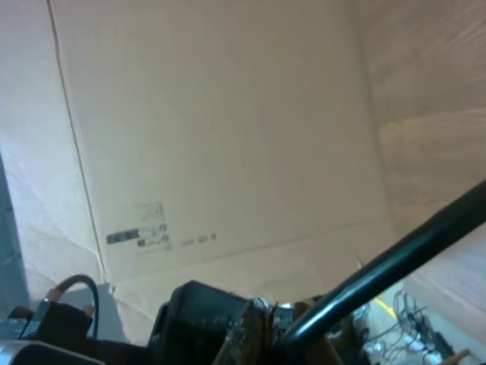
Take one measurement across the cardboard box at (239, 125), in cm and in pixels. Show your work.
Real size ≈ 79.5 cm
Edges: (6, 167), (370, 103)
Apparent size = √((370 - 6)² + (167 - 103)²) = 370 px
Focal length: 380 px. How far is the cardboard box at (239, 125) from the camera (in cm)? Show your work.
Distance = focal length · real size / apparent size = 380 · 79.5 / 370 = 81.6 cm
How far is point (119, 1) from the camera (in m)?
0.790
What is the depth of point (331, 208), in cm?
90.6
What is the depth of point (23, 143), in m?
0.759
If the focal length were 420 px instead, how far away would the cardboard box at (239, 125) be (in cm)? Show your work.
Distance = focal length · real size / apparent size = 420 · 79.5 / 370 = 90.2 cm
